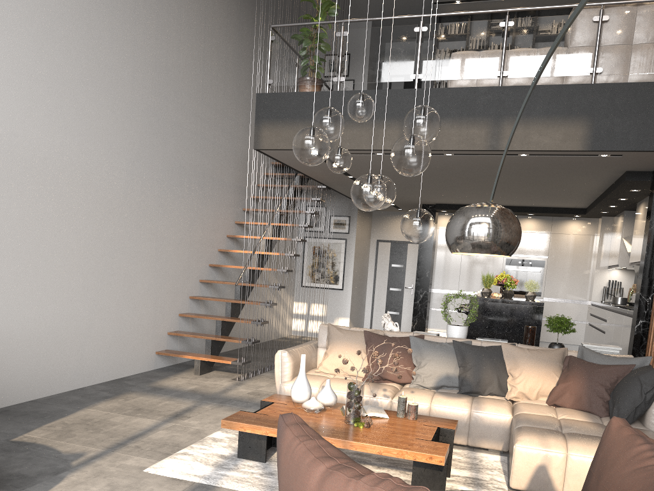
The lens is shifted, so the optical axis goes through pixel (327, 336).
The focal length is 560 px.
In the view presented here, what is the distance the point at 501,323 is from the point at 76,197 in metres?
5.08

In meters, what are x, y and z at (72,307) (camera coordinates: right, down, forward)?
(-2.50, -0.28, 5.49)

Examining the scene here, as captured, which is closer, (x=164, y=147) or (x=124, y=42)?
(x=124, y=42)

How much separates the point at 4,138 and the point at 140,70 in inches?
80.9

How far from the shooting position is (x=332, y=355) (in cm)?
535

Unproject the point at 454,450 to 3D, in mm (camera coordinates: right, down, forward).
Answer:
(1021, 911, 4480)

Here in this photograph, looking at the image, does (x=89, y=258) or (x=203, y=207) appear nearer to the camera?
(x=89, y=258)

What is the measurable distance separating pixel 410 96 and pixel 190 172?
3048 mm

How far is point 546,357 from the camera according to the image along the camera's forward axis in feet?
16.0

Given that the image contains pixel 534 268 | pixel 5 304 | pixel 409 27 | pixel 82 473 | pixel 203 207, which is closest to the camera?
pixel 82 473

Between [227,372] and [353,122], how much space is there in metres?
3.32

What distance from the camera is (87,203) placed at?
5.54 metres

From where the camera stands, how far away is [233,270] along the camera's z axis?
28.3ft

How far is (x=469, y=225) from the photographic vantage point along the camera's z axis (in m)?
2.30

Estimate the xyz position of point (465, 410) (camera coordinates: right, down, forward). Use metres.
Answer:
(1.12, 0.60, 4.53)

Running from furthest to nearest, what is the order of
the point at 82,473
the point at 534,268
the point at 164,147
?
the point at 534,268 > the point at 164,147 > the point at 82,473

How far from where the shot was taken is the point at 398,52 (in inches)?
226

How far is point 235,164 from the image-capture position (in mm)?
8346

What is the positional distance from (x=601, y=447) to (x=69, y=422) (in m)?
3.98

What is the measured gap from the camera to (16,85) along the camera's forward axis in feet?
15.2

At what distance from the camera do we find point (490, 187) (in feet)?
25.2

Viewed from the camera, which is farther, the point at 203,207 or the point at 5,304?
the point at 203,207

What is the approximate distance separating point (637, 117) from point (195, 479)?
490 cm
